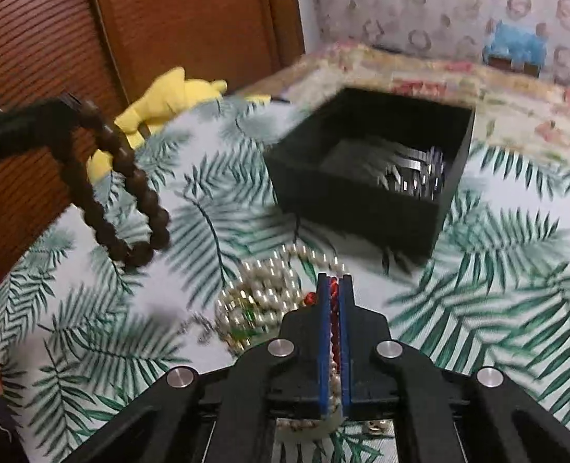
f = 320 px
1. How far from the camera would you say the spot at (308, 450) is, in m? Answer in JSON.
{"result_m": 0.143}
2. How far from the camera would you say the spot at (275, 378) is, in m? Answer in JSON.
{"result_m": 0.075}
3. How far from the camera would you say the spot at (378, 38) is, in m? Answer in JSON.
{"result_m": 1.824}
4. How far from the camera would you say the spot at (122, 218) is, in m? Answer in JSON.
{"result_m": 0.315}
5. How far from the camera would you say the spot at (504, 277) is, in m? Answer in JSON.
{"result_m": 0.177}
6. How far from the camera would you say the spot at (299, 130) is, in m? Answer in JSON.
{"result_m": 0.250}
